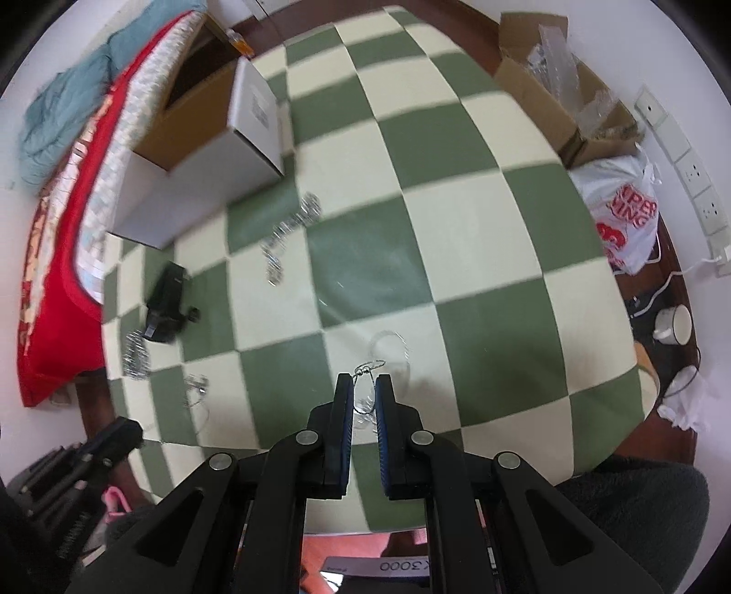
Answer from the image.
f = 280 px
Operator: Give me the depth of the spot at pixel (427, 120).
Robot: 18.1 centimeters
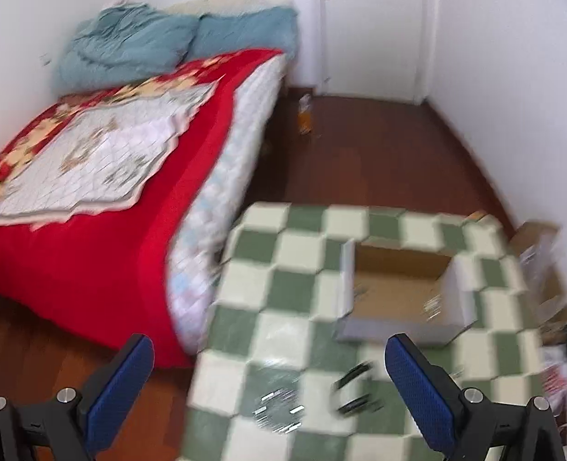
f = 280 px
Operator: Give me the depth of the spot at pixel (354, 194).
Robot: 124.5 centimeters
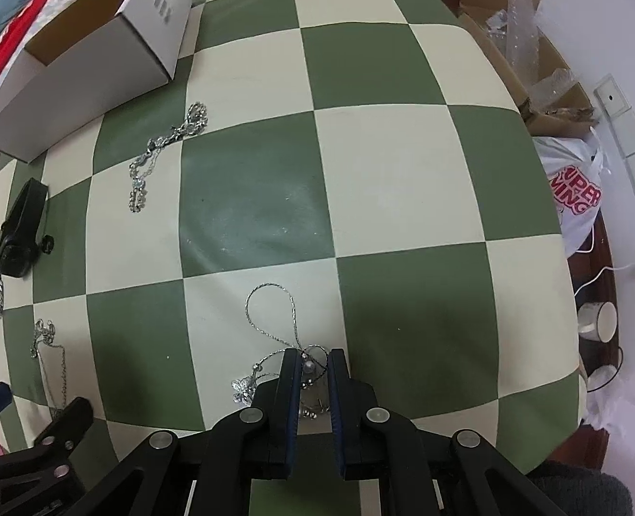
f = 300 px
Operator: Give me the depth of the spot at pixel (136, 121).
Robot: 15.1 centimeters
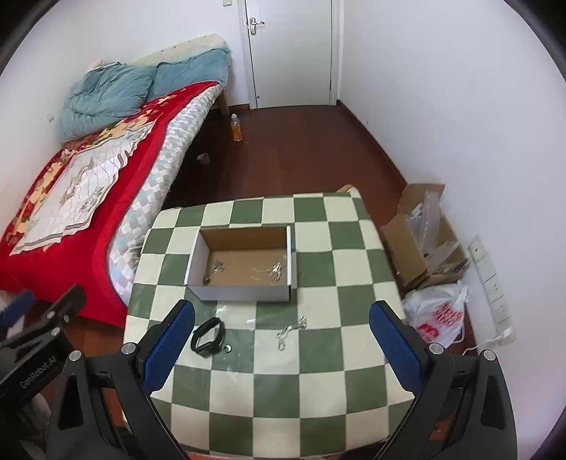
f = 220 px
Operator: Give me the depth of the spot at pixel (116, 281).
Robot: 42.2 centimeters
